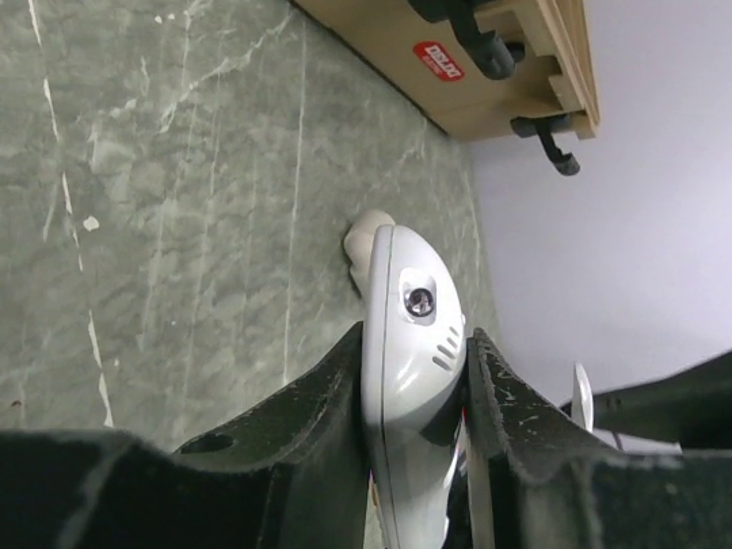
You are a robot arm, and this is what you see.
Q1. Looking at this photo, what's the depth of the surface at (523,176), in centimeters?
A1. 77.7 centimeters.

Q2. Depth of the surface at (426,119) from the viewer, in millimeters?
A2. 649 millimeters.

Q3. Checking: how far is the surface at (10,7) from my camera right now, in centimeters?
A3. 25.2 centimeters.

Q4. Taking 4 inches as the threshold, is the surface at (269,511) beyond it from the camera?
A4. No.

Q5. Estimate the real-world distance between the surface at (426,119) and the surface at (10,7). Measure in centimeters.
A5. 45.4 centimeters.

